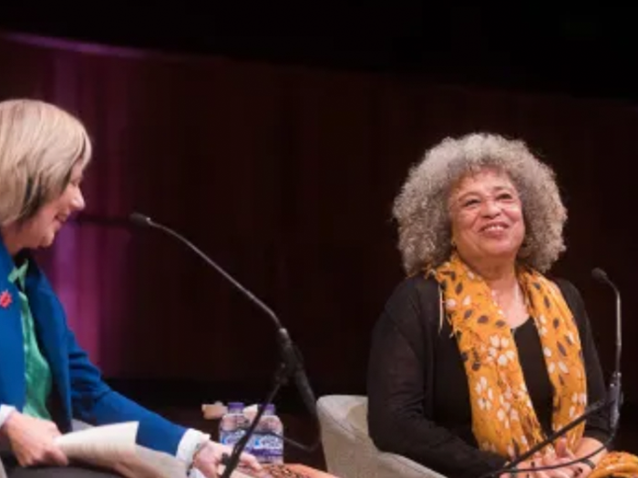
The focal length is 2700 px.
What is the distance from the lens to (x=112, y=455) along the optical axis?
14.7 ft

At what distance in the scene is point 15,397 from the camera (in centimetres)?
460

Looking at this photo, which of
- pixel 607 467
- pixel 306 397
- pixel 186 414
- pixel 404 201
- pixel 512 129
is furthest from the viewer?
pixel 512 129

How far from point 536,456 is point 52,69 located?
6805mm

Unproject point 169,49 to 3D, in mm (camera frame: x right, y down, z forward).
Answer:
(-721, -912, 12972)

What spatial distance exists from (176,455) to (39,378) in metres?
0.41

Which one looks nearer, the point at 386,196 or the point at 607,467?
the point at 607,467

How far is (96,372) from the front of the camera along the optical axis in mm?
5294

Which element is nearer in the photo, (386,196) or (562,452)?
(562,452)

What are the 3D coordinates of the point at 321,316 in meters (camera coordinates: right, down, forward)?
(0.01, 0.41, 14.28)

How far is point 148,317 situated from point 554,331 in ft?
22.5

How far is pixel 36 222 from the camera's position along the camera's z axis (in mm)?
4720

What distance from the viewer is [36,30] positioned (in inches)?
480

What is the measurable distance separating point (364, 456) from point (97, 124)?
22.7ft

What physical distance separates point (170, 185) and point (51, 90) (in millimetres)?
1044

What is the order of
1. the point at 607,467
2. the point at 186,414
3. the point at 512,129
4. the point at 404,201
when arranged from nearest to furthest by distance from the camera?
the point at 607,467 < the point at 404,201 < the point at 186,414 < the point at 512,129

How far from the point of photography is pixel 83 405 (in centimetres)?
526

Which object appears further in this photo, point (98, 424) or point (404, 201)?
point (404, 201)

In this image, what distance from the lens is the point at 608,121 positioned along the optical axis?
15026mm

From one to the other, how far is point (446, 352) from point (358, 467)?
1.17 ft

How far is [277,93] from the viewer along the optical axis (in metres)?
13.8

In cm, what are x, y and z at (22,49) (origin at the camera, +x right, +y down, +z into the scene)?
(-137, -87, 1241)

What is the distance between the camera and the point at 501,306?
6667 millimetres
